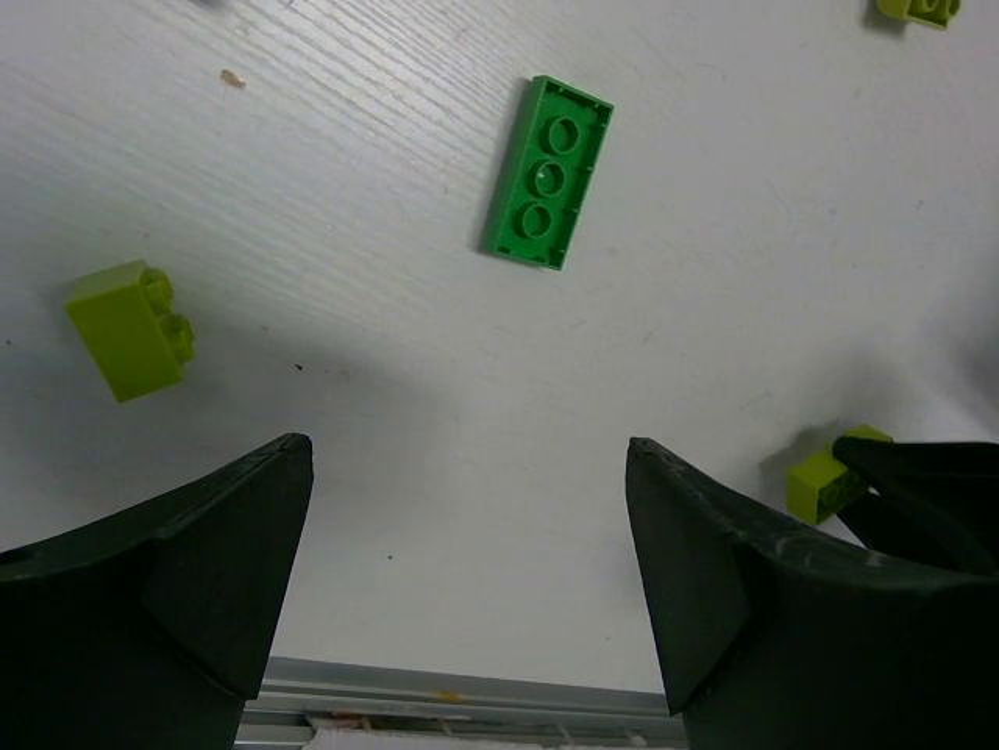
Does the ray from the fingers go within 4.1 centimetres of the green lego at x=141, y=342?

no

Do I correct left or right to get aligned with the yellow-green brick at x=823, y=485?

Right.

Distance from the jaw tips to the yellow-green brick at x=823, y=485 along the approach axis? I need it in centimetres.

Roughly 8.9 centimetres.

